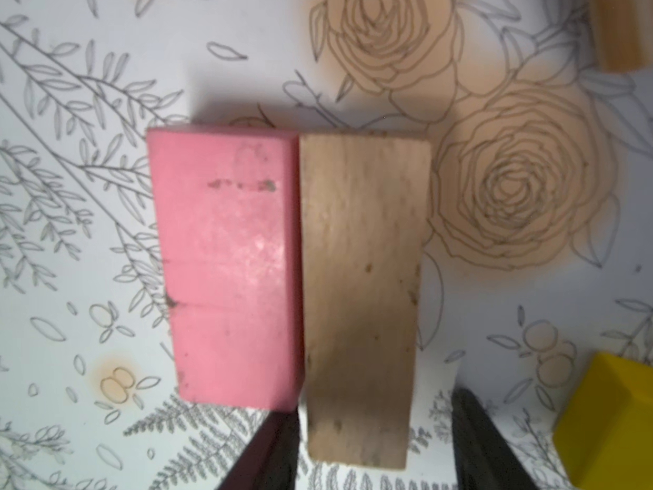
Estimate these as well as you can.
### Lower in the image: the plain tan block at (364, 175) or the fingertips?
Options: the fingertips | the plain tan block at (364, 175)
the fingertips

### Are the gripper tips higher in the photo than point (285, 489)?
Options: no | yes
yes

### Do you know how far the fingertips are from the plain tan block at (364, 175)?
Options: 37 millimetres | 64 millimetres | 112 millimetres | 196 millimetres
64 millimetres

